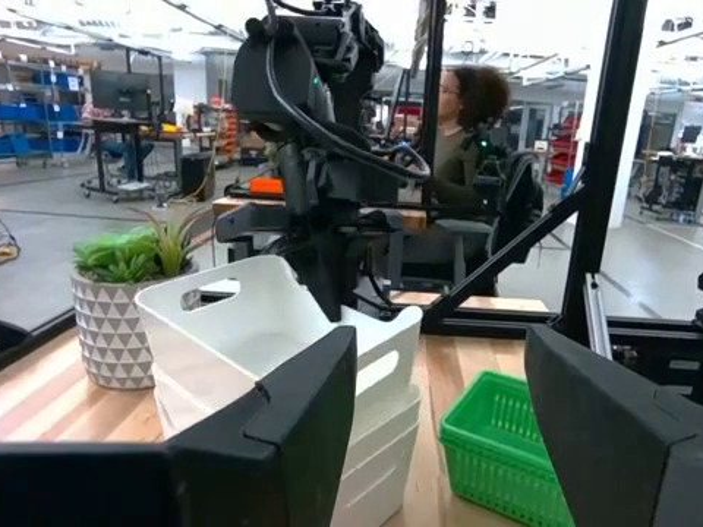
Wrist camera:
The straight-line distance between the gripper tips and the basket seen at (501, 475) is 30.9cm.
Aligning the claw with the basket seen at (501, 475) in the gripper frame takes 6.5cm to the right and 22.7cm down.
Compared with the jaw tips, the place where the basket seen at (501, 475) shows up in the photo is lower.
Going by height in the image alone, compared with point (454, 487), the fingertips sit higher.
